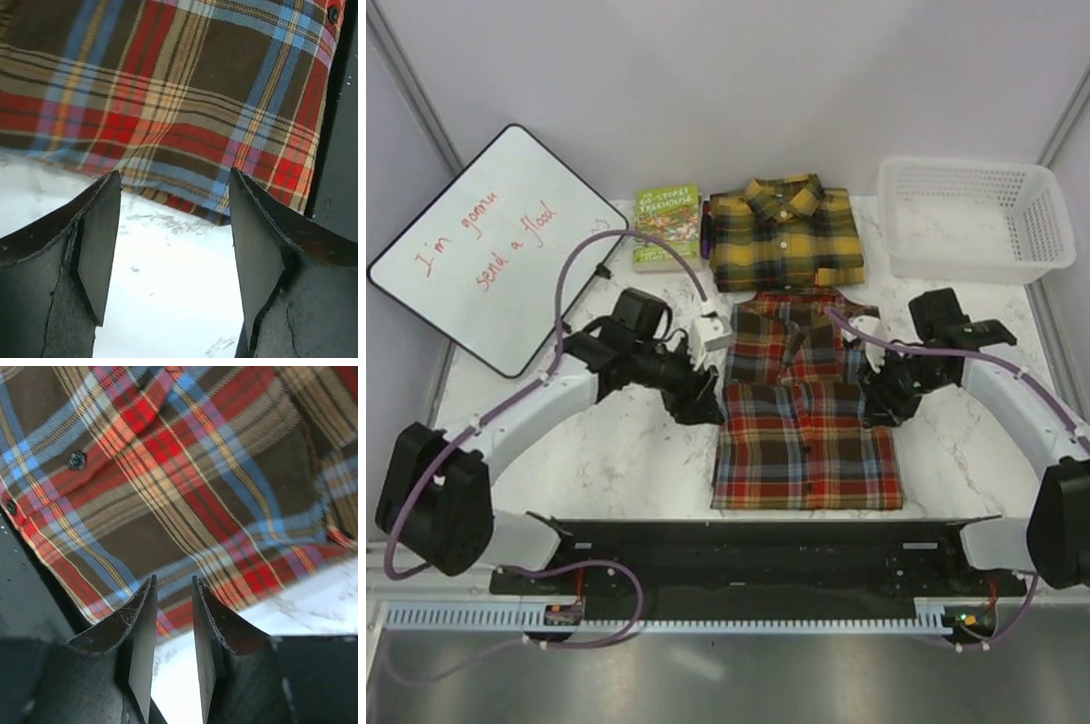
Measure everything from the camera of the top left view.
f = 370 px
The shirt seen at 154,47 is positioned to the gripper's left.
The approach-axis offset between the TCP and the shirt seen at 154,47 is 9.1 cm.
